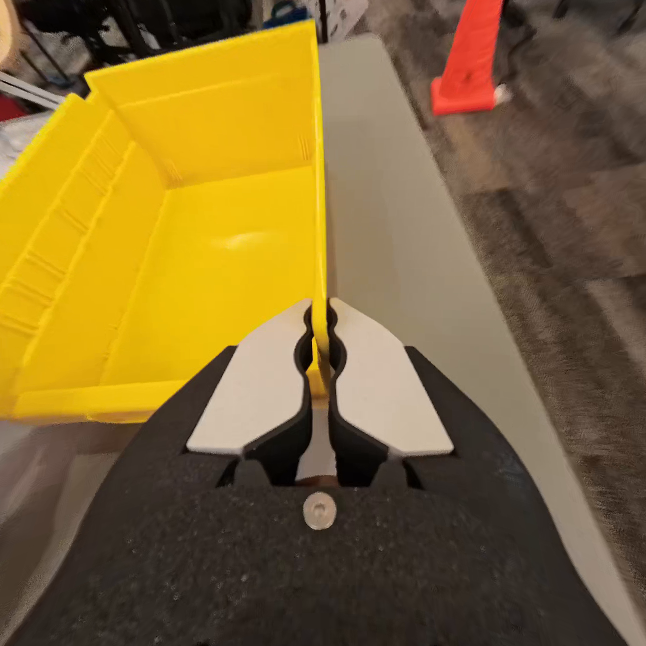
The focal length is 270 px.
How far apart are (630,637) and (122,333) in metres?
0.35

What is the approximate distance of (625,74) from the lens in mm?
1334

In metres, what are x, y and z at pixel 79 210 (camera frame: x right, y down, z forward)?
(-0.192, -0.089, 0.214)

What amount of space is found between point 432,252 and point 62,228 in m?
0.28

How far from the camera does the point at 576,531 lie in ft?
0.44

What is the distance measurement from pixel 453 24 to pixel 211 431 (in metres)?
2.88

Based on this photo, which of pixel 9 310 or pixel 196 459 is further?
pixel 9 310

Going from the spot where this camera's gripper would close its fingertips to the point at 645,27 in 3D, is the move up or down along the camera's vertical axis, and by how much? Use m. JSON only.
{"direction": "up", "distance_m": 1.614}

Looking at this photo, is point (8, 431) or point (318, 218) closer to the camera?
point (318, 218)

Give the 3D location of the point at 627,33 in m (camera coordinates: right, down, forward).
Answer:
(1.668, -1.587, 1.486)

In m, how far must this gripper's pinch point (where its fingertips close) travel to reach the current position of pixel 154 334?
0.16

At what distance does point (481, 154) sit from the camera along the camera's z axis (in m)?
1.24

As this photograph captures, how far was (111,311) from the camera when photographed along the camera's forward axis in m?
0.23

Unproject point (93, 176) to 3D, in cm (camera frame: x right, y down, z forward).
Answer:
(-19.4, -12.4, 23.0)

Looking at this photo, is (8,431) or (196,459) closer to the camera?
(196,459)

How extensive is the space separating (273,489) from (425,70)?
2317mm

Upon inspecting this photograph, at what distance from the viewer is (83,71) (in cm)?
227.5

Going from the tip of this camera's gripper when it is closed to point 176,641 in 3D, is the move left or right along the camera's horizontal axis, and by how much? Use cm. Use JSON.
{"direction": "left", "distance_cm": 1.9}

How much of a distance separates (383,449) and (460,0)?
3.27 metres

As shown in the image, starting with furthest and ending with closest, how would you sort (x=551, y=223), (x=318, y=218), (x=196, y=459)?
(x=551, y=223) → (x=318, y=218) → (x=196, y=459)

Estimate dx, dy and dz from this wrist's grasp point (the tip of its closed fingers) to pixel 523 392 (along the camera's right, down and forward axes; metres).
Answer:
(0.123, 0.052, 0.022)

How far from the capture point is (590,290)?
0.88 meters

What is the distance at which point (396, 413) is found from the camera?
0.07 m

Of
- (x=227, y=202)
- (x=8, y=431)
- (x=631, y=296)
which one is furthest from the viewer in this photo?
(x=631, y=296)

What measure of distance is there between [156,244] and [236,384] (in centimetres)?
26.5

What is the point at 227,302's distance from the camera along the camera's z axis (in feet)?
0.76

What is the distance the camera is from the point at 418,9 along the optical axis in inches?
80.91
